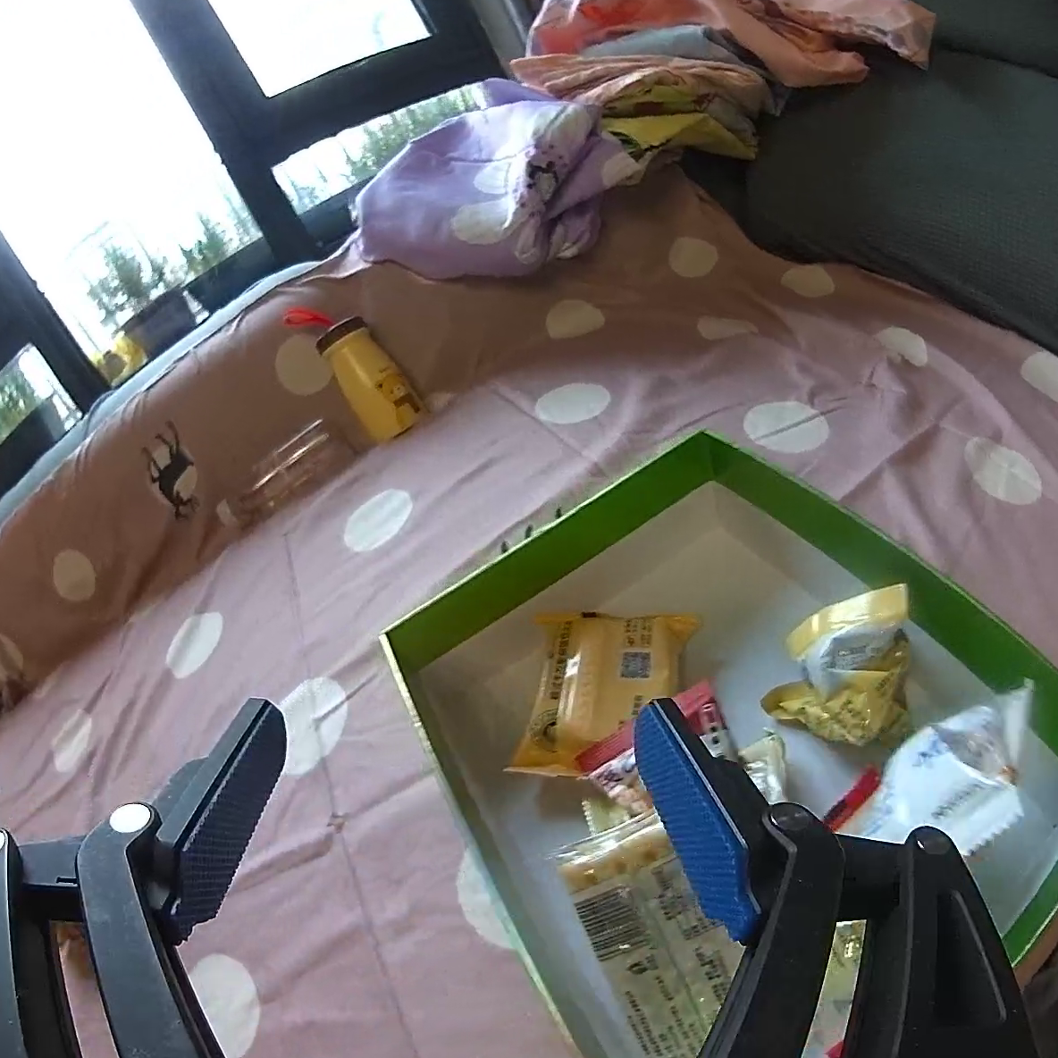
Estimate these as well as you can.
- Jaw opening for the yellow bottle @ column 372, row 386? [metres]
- Probably around 0.064 metres.
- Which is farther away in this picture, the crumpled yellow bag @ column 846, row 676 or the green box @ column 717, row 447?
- The green box, I'd say.
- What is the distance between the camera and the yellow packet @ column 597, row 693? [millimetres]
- 232 millimetres.
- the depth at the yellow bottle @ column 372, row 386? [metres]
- Estimated at 0.544 metres.
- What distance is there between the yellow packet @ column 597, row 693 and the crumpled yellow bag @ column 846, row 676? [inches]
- Looks like 4.2 inches.
